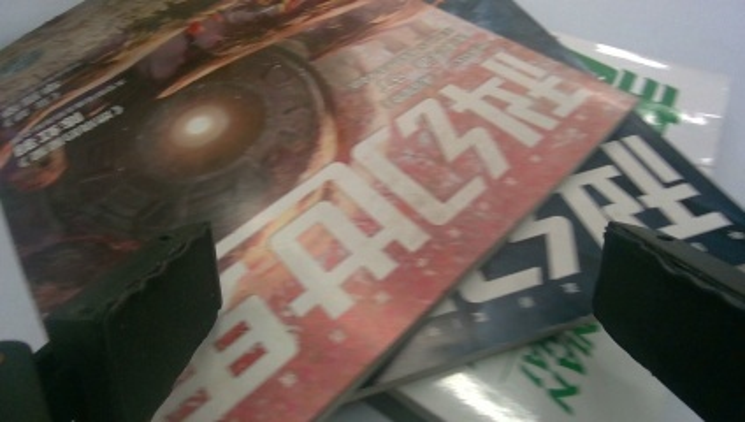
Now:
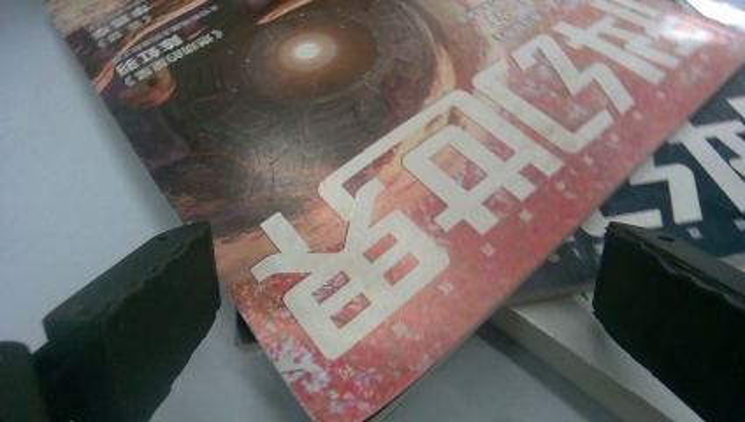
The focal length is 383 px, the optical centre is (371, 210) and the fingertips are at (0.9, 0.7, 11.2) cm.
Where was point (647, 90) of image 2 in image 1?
[523, 154]
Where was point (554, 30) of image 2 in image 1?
[441, 94]
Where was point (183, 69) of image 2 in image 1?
[77, 148]
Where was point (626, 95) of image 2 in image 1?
[502, 160]
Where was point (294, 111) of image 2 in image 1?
[174, 190]
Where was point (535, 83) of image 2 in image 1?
[413, 151]
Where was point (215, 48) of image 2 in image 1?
[112, 125]
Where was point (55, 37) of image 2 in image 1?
out of view
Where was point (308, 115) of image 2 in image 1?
[187, 194]
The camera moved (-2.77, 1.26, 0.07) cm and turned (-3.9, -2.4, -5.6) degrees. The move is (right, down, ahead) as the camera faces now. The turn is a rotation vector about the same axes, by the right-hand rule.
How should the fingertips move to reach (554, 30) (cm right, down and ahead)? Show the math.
Match in image 1: (441, 94)
Lens distortion: small
With the camera's turn undone = (441, 94) rotated by (3.9, 2.4, 5.6) degrees = (472, 72)
Parallax in x = 472 − 554 = -82 px
Pixels from centre = 472 − 371 = 101 px
Depth = (focal length × move right − pixels from centre × move ahead) / parallax = (383 × (-2.77) − 101 × 0.07) / (-82) = (-1060.91 − 7.07) / (-82) = -1067.98 / (-82) = 13.0 cm
Right of the camera = (x − centre x) × depth / focal length = (554 − 371) × 13.0 / 383 = 6.2 cm
Down from the camera = (y − centre y) × depth / focal length = (30 − 210) × 13.0 / 383 = -6.1 cm
From the fingertips = (right, down, depth) − fingertips = (6.2, -6.1, 13.0) − (0.9, 0.7, 11.2) = (5.3, -6.8, 1.8) cm
Between the fingers? no
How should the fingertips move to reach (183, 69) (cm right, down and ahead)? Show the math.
Match in image 1: (77, 148)
Lens distortion: small
With the camera's turn undone = (77, 148) rotated by (3.9, 2.4, 5.6) degrees = (106, 96)
Parallax in x = 106 − 183 = -77 px
Pixels from centre = 106 − 371 = -265 px
Depth = (focal length × move right − pixels from centre × move ahead) / parallax = (383 × (-2.77) − (-265) × 0.07) / (-77) = (-1060.91 − (-18.55)) / (-77) = -1042.36 / (-77) = 13.5 cm
Right of the camera = (x − centre x) × depth / focal length = (183 − 371) × 13.5 / 383 = -6.6 cm
Down from the camera = (y − centre y) × depth / focal length = (69 − 210) × 13.5 / 383 = -5.0 cm
From the fingertips = (right, down, depth) − fingertips = (-6.6, -5.0, 13.5) − (0.9, 0.7, 11.2) = (-7.5, -5.7, 2.3) cm
Between the fingers? no
